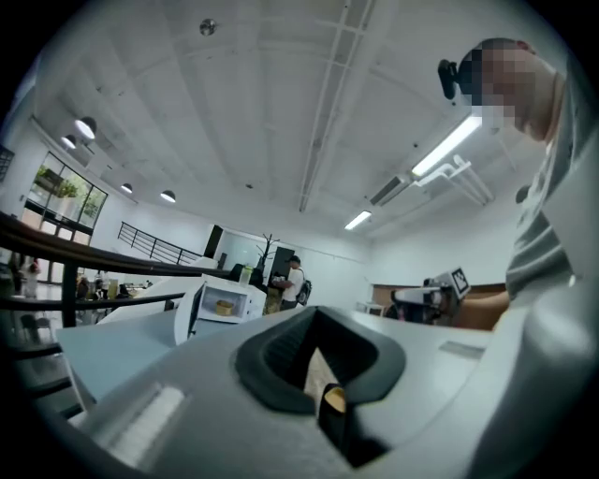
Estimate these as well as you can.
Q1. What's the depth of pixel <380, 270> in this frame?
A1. roughly 437.8cm

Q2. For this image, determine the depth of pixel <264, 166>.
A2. roughly 352.2cm

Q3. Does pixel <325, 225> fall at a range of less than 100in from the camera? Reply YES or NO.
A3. NO

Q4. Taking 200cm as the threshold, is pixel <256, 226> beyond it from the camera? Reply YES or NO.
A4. YES

